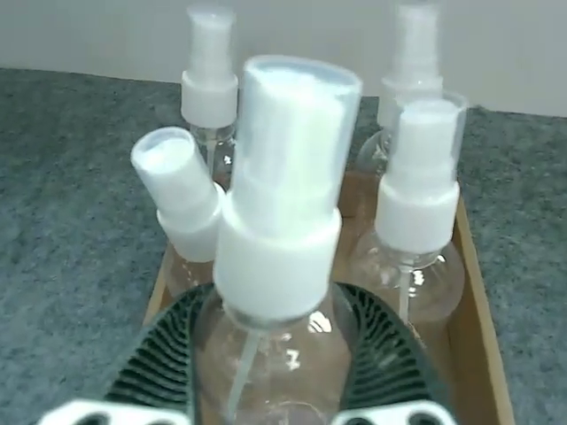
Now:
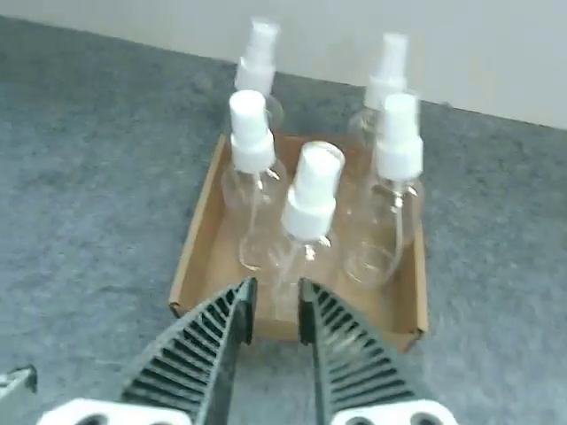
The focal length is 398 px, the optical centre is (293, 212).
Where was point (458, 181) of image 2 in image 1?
[516, 211]
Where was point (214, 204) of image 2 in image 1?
hidden
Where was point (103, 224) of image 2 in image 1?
[40, 320]
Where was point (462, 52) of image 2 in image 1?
[498, 39]
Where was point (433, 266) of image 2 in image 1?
[504, 347]
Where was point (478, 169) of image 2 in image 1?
[540, 192]
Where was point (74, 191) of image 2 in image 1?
[8, 275]
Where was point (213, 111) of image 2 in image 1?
hidden
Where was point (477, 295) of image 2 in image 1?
out of view
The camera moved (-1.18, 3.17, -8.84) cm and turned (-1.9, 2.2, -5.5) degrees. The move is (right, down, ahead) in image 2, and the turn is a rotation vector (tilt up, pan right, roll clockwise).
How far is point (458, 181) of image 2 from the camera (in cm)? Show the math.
Match in image 1: (516, 211)
Lens distortion: small
With the camera's turn undone = (516, 211) rotated by (1.9, -2.2, 5.5) degrees = (496, 218)
Shift in x = 496 − 458 = 38 px
Pixels from centre = 496 − 293 = 203 px
Depth = (focal length × move right − pixels from centre × move ahead) / shift = (398 × (-1.18) − 203 × (-8.84)) / 38 = (-469.64 − (-1794.52)) / 38 = 1324.88 / 38 = 34.9 cm
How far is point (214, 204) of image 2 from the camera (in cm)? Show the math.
Match in image 1: hidden, so can't triangulate
Depth ≈ 29.9 cm
